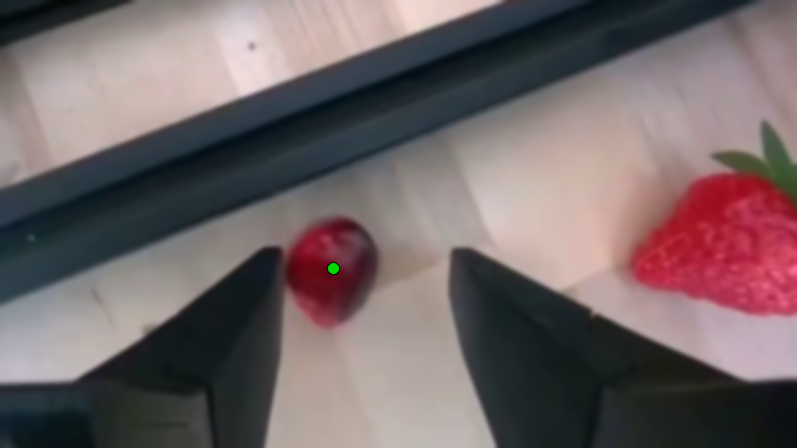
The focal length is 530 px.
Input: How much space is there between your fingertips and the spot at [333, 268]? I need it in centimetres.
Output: 1.0
